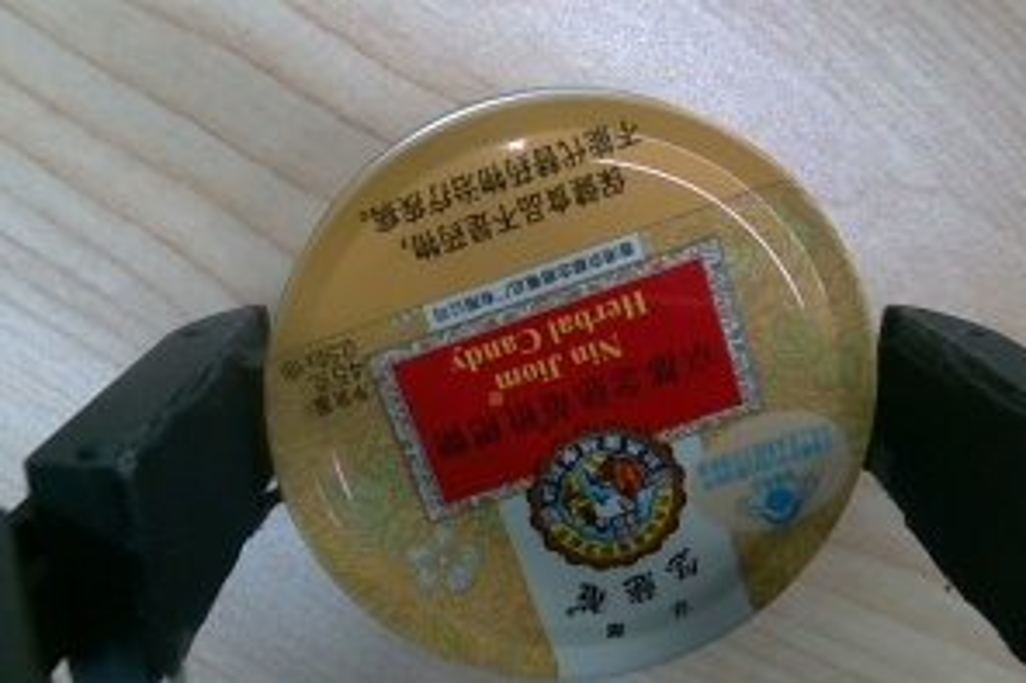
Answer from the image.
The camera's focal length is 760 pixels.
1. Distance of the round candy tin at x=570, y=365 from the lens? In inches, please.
around 2.9 inches
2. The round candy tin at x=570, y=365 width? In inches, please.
around 2.4 inches
